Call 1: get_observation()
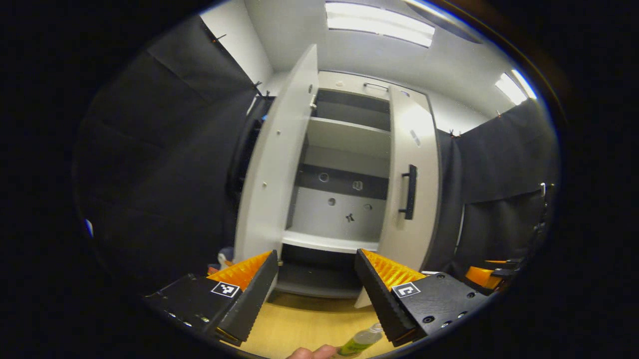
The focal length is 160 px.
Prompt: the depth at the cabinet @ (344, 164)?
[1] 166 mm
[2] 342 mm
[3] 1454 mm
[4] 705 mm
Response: [4]

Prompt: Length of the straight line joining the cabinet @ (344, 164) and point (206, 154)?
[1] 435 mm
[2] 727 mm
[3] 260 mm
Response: [2]

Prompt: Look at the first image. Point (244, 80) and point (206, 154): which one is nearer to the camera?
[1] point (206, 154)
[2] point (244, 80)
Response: [1]

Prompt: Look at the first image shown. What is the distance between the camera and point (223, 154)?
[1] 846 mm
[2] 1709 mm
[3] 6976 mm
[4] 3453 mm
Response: [1]

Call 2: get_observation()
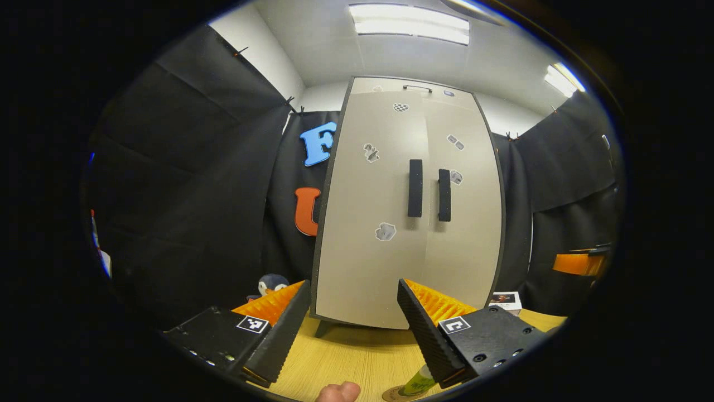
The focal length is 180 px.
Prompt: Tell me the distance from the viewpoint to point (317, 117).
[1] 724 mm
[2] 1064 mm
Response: [2]

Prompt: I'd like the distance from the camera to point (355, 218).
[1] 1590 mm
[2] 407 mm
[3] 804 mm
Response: [2]

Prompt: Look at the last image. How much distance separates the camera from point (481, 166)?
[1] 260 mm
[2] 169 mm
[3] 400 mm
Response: [3]

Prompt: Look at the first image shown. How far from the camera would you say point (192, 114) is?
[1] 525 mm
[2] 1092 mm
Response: [1]

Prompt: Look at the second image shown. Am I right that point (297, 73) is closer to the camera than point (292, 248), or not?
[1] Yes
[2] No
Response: [2]

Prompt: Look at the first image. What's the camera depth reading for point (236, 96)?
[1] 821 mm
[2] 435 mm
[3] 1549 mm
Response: [1]

